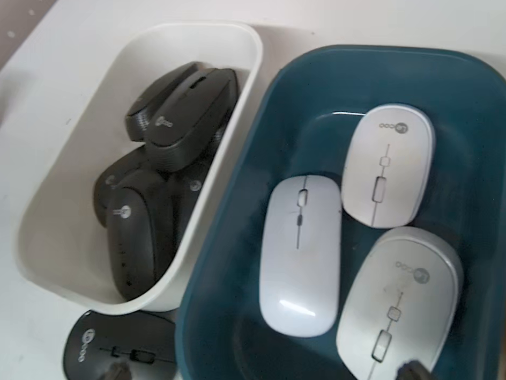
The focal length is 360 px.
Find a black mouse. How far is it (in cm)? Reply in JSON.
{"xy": [140, 205], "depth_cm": 27.1}
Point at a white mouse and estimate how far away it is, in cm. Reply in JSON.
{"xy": [305, 207], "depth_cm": 26.7}
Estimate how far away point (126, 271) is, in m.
0.278
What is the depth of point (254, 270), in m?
0.275
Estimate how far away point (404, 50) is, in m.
0.254
